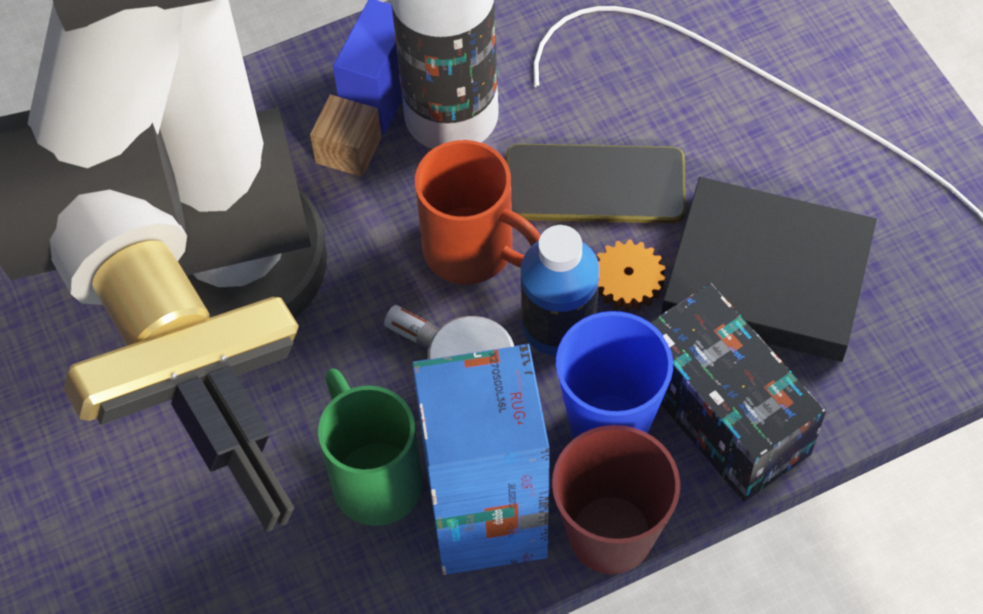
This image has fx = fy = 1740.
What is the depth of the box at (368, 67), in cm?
138.7
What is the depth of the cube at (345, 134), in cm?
138.7
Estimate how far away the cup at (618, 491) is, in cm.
119.3
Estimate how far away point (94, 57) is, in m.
1.03
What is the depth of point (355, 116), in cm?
136.4
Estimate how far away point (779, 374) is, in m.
1.21
